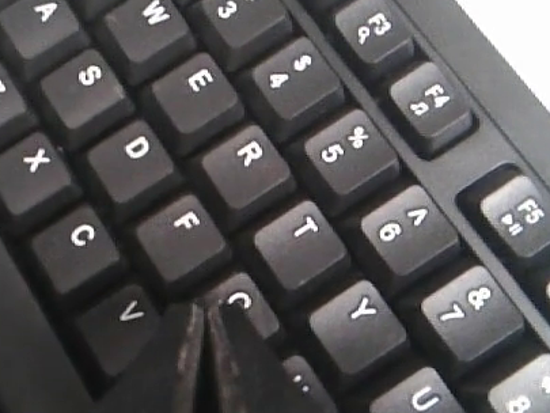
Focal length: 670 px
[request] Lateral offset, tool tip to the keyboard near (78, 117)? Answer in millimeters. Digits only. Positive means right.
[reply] -26
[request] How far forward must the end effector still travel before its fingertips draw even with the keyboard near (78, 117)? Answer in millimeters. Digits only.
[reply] 38
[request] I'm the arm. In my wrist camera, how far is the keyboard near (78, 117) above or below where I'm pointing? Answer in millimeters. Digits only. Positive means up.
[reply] 41
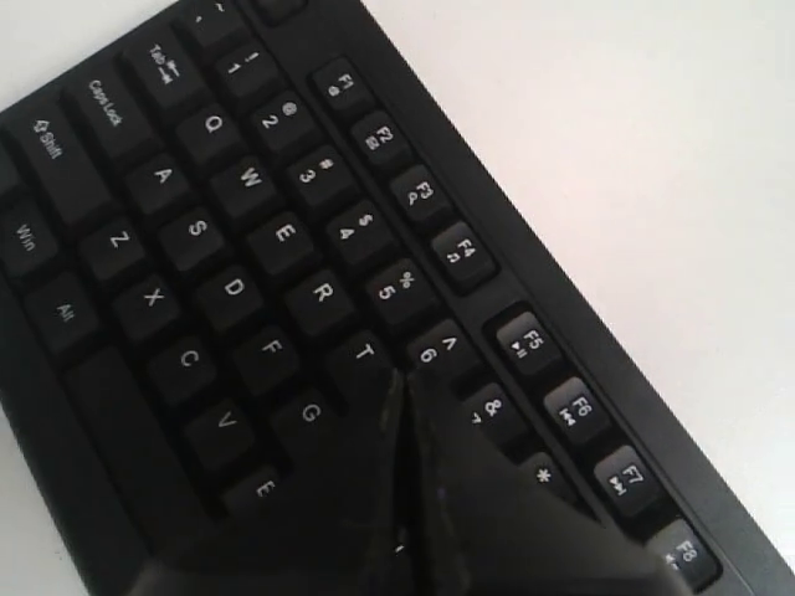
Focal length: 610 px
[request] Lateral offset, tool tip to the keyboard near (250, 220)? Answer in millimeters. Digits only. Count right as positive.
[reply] -40
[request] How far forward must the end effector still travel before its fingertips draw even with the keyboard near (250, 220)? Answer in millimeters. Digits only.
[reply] 59
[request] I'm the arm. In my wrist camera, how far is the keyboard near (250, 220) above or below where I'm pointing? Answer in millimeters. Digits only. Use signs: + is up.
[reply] 29
